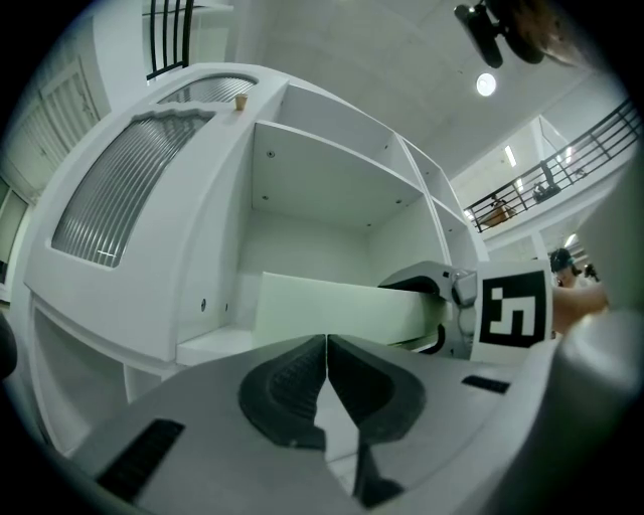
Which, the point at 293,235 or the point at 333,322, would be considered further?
the point at 293,235

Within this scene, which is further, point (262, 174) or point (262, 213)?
point (262, 213)

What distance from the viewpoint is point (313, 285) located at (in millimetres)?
125

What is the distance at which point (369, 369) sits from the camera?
0.061 meters

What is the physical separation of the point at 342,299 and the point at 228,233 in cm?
19.7

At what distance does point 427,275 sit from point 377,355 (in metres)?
0.140

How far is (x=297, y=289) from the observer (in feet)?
0.395

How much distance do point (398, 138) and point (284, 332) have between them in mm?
633

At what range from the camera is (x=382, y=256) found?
432 mm

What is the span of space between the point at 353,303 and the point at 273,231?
0.319 meters

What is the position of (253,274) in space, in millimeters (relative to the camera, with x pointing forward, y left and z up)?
(337, 166, -39)

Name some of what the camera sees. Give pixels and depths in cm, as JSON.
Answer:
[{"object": "shelf", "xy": [217, 344], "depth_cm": 11.4}]

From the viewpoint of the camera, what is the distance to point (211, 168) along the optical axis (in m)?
0.120

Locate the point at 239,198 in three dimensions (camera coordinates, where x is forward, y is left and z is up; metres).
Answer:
(0.235, 0.145, 0.103)

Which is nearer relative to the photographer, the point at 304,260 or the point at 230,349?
the point at 230,349

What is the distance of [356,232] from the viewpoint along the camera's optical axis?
498 mm

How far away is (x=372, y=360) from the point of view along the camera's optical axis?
64 mm

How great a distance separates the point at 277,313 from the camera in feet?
0.367
